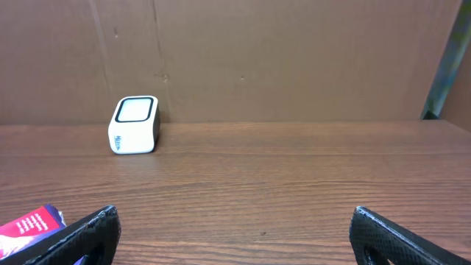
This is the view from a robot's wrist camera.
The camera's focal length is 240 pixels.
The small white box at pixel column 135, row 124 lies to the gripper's left.
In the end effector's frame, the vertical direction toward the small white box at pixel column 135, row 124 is down.
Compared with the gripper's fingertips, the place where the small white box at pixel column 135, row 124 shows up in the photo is higher.
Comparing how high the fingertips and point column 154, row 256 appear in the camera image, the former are higher.
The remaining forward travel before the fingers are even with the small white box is 373 millimeters.
